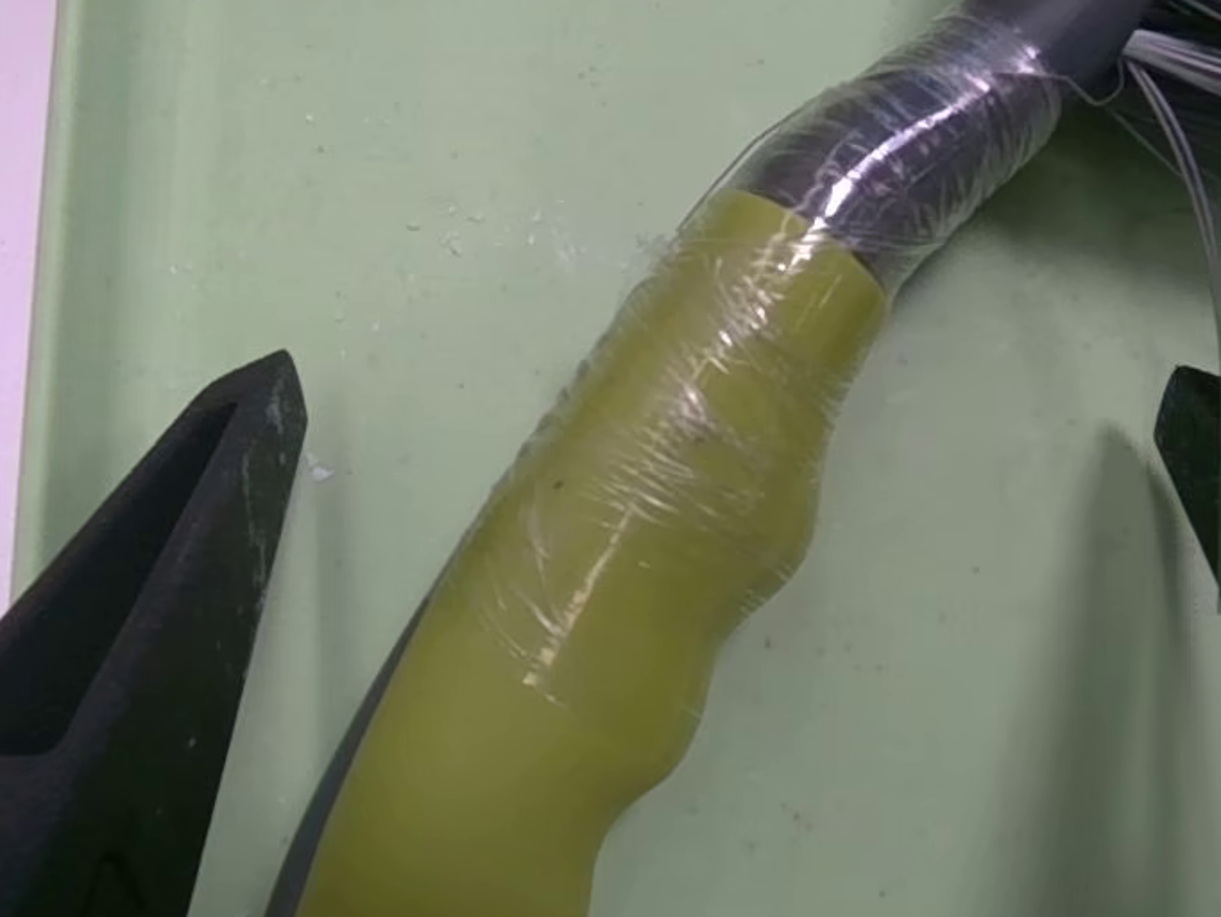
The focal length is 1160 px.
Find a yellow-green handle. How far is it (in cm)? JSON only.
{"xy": [638, 536], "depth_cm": 10.5}
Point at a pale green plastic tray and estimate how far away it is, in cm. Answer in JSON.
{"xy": [455, 8], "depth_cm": 14.7}
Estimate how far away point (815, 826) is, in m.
0.128
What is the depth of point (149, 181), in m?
0.143
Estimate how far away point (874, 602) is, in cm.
13.2
